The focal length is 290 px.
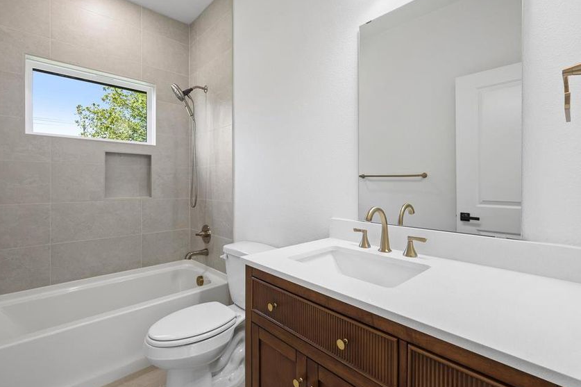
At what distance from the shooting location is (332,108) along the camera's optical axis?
1544mm

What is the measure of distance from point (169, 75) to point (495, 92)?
267 cm

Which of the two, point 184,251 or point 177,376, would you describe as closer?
point 177,376

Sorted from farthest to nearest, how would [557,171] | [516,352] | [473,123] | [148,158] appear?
[148,158], [473,123], [557,171], [516,352]

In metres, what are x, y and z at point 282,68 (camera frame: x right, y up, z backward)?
(-0.05, 0.79, -1.83)

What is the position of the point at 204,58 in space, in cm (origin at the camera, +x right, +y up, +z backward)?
(-78, 124, -266)

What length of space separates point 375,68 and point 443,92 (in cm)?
34

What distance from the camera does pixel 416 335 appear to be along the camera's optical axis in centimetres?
63

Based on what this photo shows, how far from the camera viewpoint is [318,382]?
2.81 ft

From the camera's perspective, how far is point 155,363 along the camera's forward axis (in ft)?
4.56

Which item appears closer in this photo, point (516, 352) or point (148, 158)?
point (516, 352)

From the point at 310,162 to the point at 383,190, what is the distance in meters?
0.49

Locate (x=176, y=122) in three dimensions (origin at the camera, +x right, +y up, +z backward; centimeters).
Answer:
(-109, 68, -280)

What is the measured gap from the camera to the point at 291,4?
5.76ft

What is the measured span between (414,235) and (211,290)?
163 cm

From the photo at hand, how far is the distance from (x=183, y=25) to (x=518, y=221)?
317 centimetres

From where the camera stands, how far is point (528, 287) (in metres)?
0.78

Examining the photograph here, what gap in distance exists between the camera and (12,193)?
6.67 ft

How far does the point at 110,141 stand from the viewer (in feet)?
7.94

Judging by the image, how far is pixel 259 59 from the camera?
79.6 inches

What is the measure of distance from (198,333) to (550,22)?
1840mm

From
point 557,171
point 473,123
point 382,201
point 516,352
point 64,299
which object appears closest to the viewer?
point 516,352

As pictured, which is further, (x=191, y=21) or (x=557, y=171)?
(x=191, y=21)
